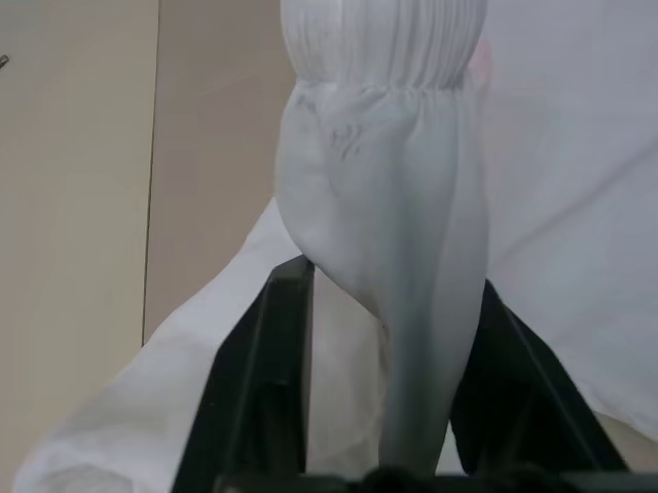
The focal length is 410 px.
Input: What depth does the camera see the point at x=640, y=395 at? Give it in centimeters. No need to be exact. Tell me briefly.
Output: 15 centimetres.
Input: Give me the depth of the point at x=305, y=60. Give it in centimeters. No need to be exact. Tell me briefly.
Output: Maybe 7 centimetres.
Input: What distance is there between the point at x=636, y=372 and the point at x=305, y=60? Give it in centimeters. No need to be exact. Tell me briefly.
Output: That's roughly 17 centimetres.
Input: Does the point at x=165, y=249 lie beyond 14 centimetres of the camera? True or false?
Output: true
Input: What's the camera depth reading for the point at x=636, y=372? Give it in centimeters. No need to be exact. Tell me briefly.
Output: Close to 15 centimetres.
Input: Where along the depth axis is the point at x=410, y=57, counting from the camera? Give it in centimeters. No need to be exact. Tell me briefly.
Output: It's about 6 centimetres away.
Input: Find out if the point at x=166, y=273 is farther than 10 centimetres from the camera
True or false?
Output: true
